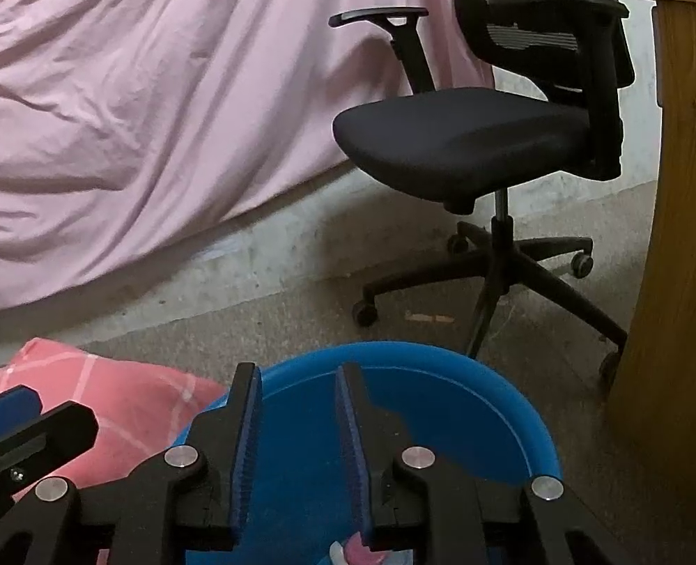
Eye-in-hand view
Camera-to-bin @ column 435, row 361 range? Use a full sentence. The distance between the camera and the bin @ column 435, row 361 comes out to 30.9 cm.
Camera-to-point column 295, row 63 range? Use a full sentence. The distance between the camera and point column 295, row 63 comes out to 90.5 cm.
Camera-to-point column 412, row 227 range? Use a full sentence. The distance between the camera and point column 412, row 227 comes out to 124.8 cm.
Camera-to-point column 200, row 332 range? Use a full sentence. The distance between the camera and point column 200, row 332 comes out to 117.4 cm.
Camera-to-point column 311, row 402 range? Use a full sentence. The distance between the camera and point column 311, row 402 comes out to 34.5 cm.
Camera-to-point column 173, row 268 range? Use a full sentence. The distance between the camera and point column 173, row 268 comes out to 114.0 cm.
